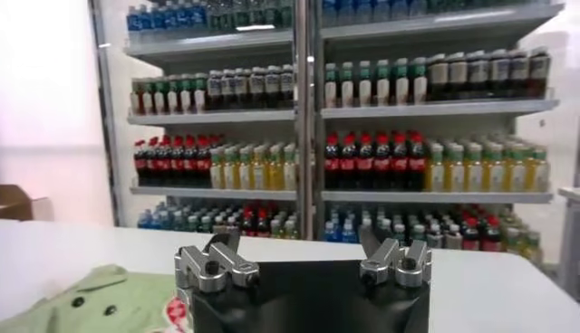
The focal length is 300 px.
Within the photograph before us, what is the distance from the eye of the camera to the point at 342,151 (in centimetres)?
131.6

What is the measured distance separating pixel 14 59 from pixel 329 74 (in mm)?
2582

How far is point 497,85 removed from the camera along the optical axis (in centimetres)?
116.8

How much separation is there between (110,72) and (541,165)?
256.8 centimetres

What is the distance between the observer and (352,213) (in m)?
1.476

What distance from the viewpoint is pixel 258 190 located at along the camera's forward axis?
1394 mm

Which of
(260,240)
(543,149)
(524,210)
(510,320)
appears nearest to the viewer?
(510,320)

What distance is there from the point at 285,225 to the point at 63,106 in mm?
2089

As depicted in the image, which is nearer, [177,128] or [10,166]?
[177,128]

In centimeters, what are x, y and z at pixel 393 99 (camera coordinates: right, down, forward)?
(42.7, -29.8, 127.4)

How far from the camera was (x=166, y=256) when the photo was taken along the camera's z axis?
0.584 meters

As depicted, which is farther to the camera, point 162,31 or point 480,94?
point 162,31

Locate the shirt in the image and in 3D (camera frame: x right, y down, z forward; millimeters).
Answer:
(101, 302), at (-270, 186, 418)

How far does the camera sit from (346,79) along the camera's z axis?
1297 mm

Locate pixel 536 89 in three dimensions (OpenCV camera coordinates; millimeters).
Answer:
(935, -311, 1142)

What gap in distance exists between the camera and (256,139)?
1.678m

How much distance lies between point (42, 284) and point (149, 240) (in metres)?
0.195

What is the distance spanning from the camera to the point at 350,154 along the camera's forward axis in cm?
130.3
